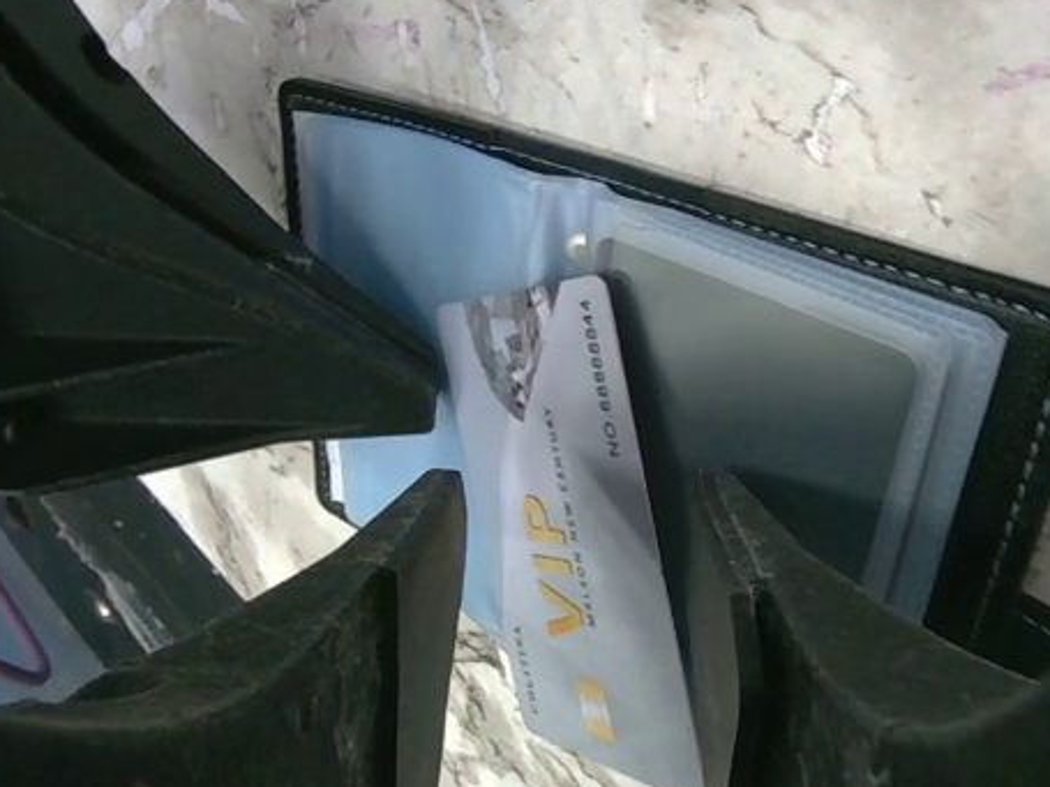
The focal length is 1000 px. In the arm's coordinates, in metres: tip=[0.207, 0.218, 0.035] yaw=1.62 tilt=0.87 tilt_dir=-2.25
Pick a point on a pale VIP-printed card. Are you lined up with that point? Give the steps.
Pale VIP-printed card: at (531, 351)
Where the gripper would land if lowered vertically: (632, 460)
Offset right in the picture ≈ -0.021 m
Offset up in the picture ≈ 0.013 m
Picture right, in the arm's axes = (cos(yaw), sin(yaw)) = (cos(1.62), sin(1.62)) = (-0.049, 0.999)
Picture up, in the arm's axes = (-sin(yaw), cos(yaw)) = (-0.999, -0.049)
Move = offset right × picture right + offset up × picture up = -0.021 × (-0.049, 0.999) + 0.013 × (-0.999, -0.049) = (-0.012, -0.022) m
Target = tip + move = (0.207, 0.218) + (-0.012, -0.022) = (0.195, 0.196) m
Distance to move = √((-0.012)² + (-0.022)²) = 0.025 m
Lined up (within 0.02 m)? 0.025 ≥ 0.02, so no
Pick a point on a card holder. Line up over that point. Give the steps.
Card holder: at (455, 208)
Where the gripper would land if lowered vertically: (632, 460)
Offset right in the picture ≈ -0.045 m
Offset up in the picture ≈ 0.033 m
Picture right, in the arm's axes = (cos(yaw), sin(yaw)) = (cos(1.62), sin(1.62)) = (-0.049, 0.999)
Picture up, in the arm's axes = (-sin(yaw), cos(yaw)) = (-0.999, -0.049)
Move = offset right × picture right + offset up × picture up = -0.045 × (-0.049, 0.999) + 0.033 × (-0.999, -0.049) = (-0.031, -0.047) m
Target = tip + move = (0.207, 0.218) + (-0.031, -0.047) = (0.176, 0.171) m
Distance to move = √((-0.031)² + (-0.047)²) = 0.056 m
Lined up before moving (within 0.02 m)? 0.056 ≥ 0.02, so no
